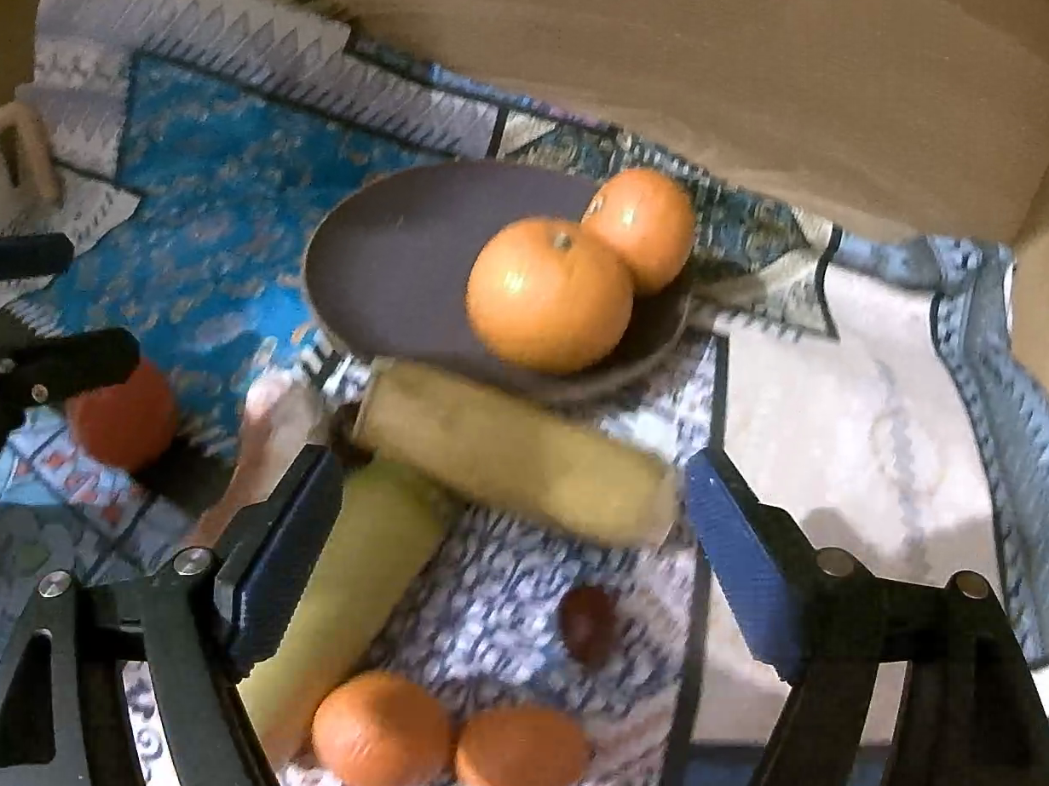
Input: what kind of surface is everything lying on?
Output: a multicolored patchwork-style patterned cloth
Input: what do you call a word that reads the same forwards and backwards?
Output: It's called a palindrome, like "level".
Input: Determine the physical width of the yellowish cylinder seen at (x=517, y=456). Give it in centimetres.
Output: 3.5 cm.
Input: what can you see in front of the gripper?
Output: A dark plate with two orange fruits, two more orange fruits, two yellowish cylinders, a reddish round object and a small dark red oval item, all on patterned fabric.
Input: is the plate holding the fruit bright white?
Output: no, it's dark, a brownish purple-grey
